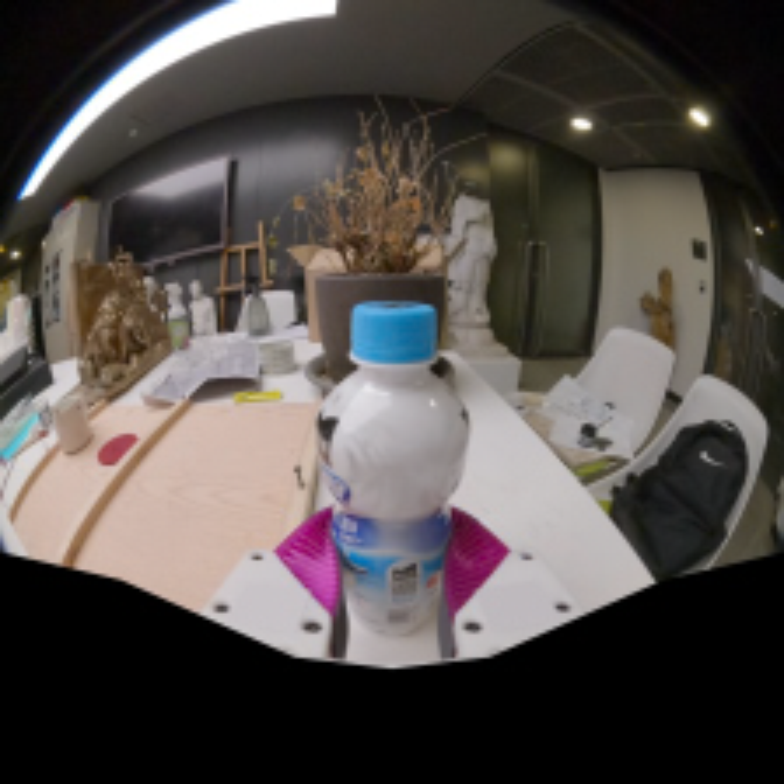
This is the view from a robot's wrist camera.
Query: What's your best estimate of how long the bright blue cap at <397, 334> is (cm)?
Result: About 2.6 cm.
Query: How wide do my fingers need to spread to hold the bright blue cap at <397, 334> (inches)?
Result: About 0.7 in.
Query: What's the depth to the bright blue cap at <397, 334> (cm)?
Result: About 8.8 cm.
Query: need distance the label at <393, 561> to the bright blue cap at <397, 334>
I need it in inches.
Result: About 3.2 in.
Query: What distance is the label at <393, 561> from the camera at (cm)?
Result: About 10.3 cm.
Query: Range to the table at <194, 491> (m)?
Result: About 0.274 m.
